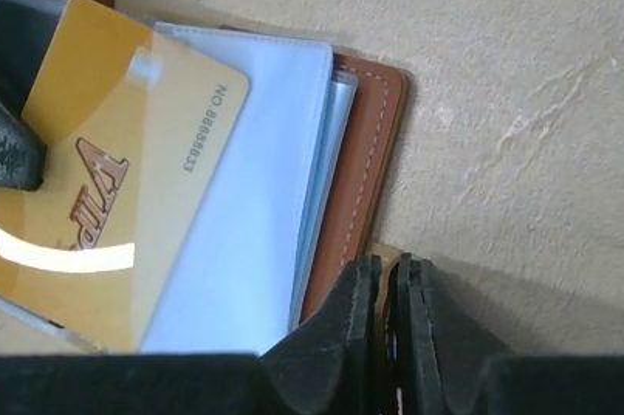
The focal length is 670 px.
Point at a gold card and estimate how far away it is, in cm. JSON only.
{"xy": [135, 102], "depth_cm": 17.7}
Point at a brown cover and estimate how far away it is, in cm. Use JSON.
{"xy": [381, 81], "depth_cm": 16.0}
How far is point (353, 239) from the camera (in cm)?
15.9
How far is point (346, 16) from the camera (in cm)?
16.8
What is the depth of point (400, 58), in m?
0.16
